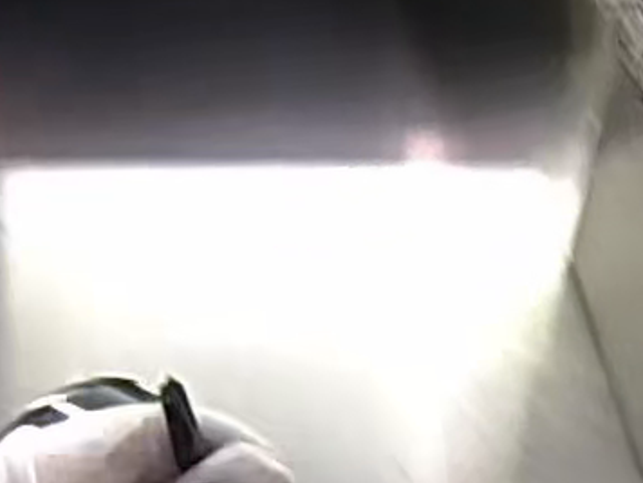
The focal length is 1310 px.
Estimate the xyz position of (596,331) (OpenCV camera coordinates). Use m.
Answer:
(0.144, 0.047, 0.683)

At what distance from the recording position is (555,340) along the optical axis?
2.320ft

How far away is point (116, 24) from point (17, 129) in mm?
87

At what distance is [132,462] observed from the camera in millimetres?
249

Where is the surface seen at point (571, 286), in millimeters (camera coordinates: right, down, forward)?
(136, 25, 711)

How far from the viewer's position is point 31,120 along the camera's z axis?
2.581 feet

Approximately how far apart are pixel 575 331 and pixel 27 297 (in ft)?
1.061

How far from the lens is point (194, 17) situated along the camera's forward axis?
801 millimetres

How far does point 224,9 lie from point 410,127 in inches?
5.30

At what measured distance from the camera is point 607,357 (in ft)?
2.214

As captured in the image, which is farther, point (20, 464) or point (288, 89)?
point (288, 89)

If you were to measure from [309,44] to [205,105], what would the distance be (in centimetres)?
7.5

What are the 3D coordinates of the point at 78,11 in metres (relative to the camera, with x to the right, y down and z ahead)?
(-0.146, -0.138, 0.788)

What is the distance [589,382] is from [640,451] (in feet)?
0.167

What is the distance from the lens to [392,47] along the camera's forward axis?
0.805m

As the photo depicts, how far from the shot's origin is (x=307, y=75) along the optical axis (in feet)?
2.661

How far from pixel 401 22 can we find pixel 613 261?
0.718ft

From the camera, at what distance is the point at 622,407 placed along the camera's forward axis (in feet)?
2.159

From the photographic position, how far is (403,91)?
0.808m
